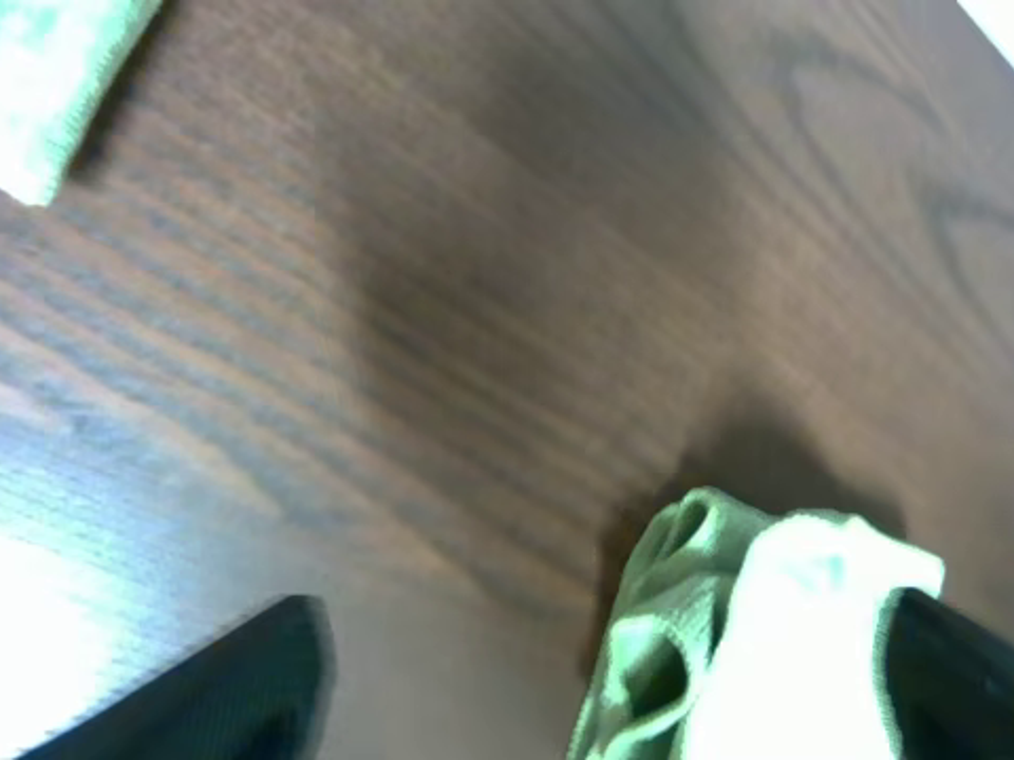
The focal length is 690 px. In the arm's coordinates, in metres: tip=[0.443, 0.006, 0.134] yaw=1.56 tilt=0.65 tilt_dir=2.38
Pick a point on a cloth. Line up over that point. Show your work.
Cloth: at (15, 60)
Spot straight below the gripper: (381, 483)
Error right in the image ~ -0.089 m
Error up in the image ~ 0.106 m
Image right, in the arm's axes = (cos(yaw), sin(yaw)) = (cos(1.56), sin(1.56)) = (0.011, 1.000)
Image up, in the arm's axes = (-sin(yaw), cos(yaw)) = (-1.000, 0.011)
Move = error right * image right + error up * image up = -0.089 * (0.011, 1.000) + 0.106 * (-1.000, 0.011) = (-0.107, -0.088) m
New position = tip + move = (0.443, 0.006) + (-0.107, -0.088) = (0.336, -0.082) m
Length of the move = sqrt((-0.107)**2 + (-0.088)**2) = 0.139 m
Lined up already (within 0.02 m)? 0.139 >= 0.02, so no
